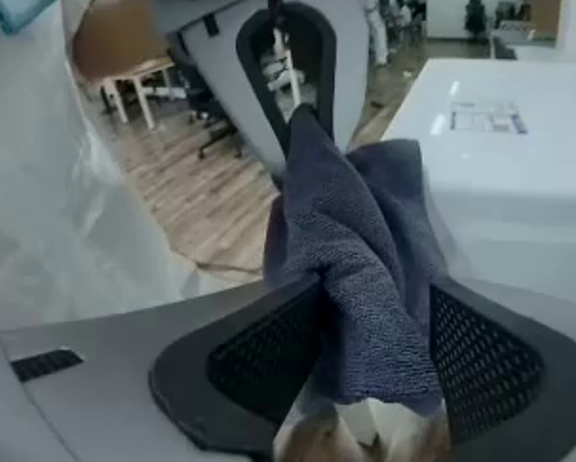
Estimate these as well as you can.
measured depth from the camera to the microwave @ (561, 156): 149 millimeters.
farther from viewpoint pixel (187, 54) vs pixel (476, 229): Pixel (476, 229).
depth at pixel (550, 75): 276 millimeters.
